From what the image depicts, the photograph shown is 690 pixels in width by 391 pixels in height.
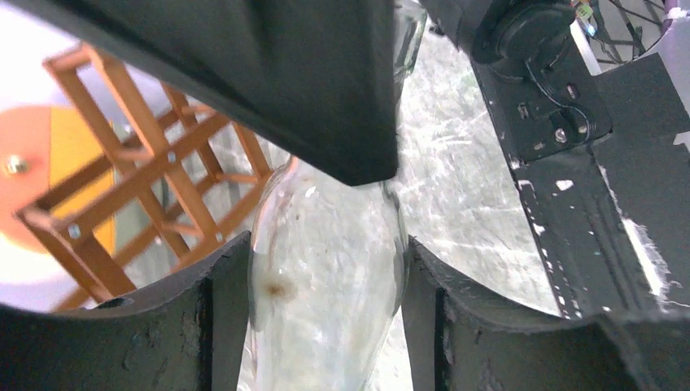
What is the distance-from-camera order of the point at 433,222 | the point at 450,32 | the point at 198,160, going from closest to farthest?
the point at 450,32, the point at 433,222, the point at 198,160

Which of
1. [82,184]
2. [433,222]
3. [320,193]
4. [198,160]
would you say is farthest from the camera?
[198,160]

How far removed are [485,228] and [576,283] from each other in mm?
82

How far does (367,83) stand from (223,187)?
1.623 ft

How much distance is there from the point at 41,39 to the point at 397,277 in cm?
68.0

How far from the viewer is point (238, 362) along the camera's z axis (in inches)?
4.31

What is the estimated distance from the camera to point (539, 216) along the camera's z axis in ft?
0.975

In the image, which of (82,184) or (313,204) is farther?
(82,184)

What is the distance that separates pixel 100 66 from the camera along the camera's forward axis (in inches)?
11.55

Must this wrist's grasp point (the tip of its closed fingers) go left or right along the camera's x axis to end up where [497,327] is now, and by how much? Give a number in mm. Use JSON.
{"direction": "right", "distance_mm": 28}

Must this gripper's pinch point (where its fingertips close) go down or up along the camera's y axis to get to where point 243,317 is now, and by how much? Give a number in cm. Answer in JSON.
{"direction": "down", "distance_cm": 2.1}

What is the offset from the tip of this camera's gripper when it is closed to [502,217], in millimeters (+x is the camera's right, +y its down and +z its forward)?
(148, 0, 165)

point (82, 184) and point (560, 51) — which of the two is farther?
point (82, 184)

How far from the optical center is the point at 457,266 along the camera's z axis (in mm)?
330

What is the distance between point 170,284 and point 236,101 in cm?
5.2

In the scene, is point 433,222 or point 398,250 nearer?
point 398,250

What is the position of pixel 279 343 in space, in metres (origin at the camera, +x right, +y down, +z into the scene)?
(-0.021, 0.048, 0.116)

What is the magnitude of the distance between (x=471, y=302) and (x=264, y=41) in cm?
6.6

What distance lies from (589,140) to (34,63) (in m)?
0.771

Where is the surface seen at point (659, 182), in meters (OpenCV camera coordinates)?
(0.231, -0.011, 0.254)

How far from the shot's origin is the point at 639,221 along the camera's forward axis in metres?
0.258

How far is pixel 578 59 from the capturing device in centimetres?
28.8

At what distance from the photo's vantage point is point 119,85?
30.7 cm

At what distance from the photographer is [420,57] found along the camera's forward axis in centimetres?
37.8

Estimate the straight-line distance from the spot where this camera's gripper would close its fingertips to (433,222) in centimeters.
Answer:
22.0

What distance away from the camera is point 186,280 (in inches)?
3.54

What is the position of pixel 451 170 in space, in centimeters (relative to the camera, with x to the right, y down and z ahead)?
(10.6, -2.7, 34.4)
